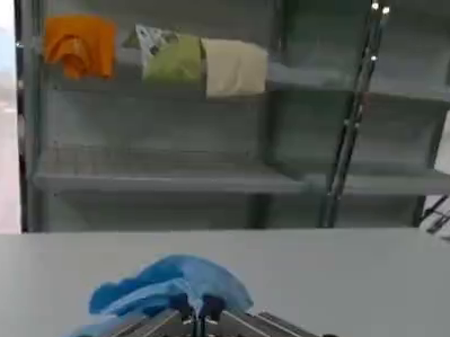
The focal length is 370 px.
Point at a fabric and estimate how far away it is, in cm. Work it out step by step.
Location: (78, 45)
Opposite edges: (43, 47), (114, 47)
Size in pixels = 114 - 43 = 71 px
Physical size ~ 18.1 cm
Depth = focal length * physical size / size in pixels = 370 * 18.1 / 71 = 94.3 cm
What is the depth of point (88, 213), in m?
1.478
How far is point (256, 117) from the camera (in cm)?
155.0
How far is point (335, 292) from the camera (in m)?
0.491
